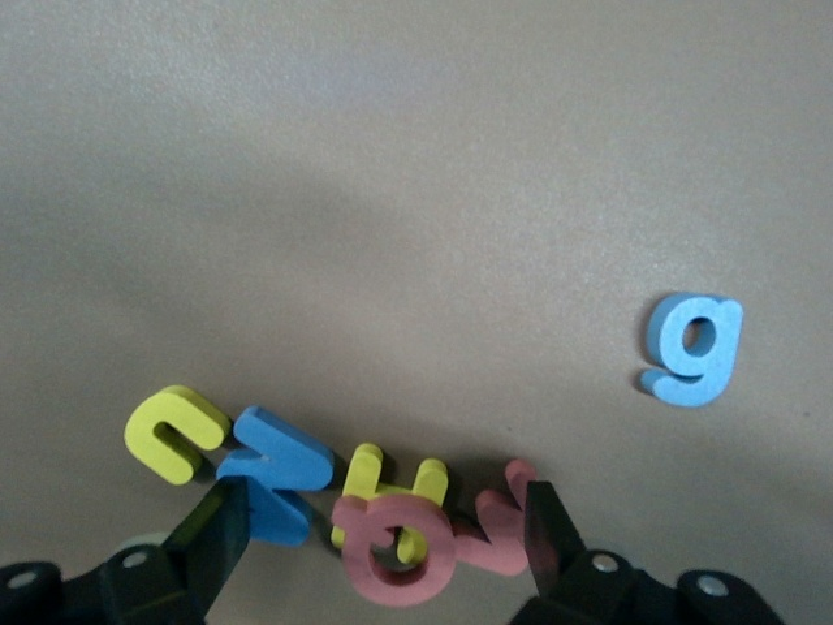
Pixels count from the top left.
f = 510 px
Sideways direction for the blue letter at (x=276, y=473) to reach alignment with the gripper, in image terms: right.
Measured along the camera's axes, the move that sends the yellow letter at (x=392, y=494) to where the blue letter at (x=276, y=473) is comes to 3.3 centimetres to the left, 0.6 centimetres up and 0.1 centimetres back.
